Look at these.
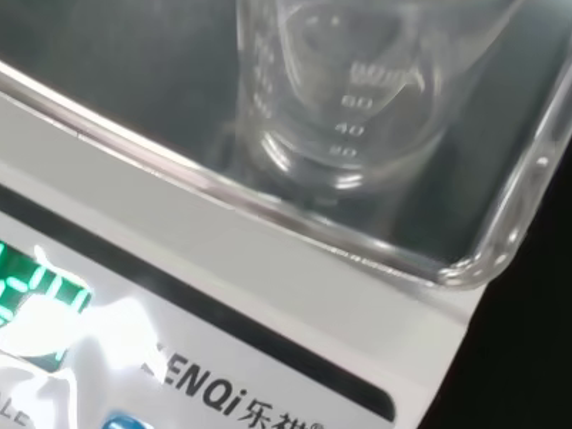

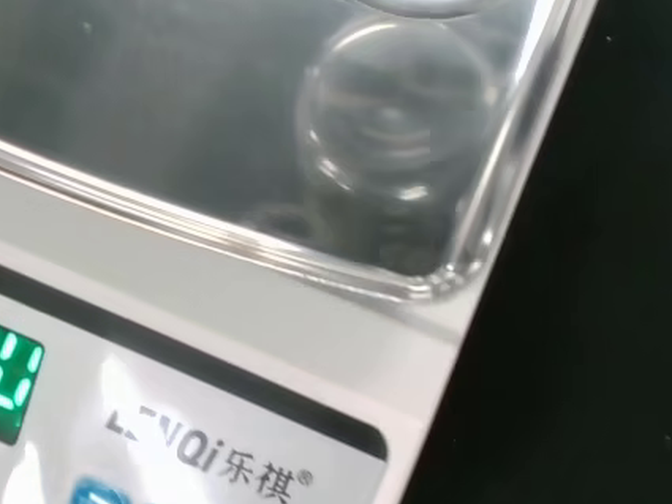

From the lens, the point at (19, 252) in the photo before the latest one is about 8.3 in away.
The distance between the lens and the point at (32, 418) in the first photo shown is 8.6 in.
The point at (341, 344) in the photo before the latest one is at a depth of 7.9 in.
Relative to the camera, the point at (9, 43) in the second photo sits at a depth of 8.1 in.
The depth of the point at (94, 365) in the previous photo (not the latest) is 8.3 in.
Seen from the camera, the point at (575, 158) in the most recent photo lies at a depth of 10.8 in.
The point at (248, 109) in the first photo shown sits 7.6 in from the camera.
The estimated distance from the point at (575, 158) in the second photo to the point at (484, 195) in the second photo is 3.6 in.
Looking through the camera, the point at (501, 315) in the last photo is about 10.3 in away.
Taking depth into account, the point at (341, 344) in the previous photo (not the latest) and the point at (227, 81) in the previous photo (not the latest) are 2.6 in apart.
